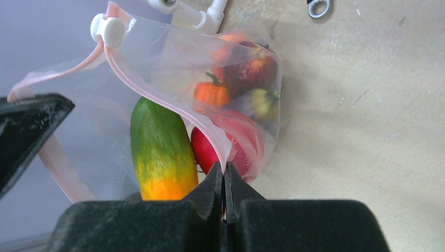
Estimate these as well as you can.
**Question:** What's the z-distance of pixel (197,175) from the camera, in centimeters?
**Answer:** 19.5 centimeters.

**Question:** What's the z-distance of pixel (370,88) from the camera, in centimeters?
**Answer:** 28.6 centimeters.

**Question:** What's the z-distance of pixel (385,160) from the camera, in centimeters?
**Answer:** 27.0 centimeters.

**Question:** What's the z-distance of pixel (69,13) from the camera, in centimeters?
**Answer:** 44.4 centimeters.

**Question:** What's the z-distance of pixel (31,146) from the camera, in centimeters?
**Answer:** 15.6 centimeters.

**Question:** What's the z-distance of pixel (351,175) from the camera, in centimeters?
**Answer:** 29.2 centimeters.

